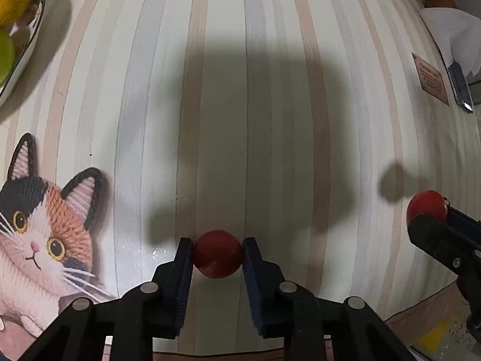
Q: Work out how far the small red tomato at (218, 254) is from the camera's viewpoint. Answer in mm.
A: 112 mm
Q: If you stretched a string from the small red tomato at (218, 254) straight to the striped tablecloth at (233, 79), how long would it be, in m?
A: 0.104 m
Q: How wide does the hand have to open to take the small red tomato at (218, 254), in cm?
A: 2.6 cm
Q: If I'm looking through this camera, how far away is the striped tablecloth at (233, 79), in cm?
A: 13.3 cm
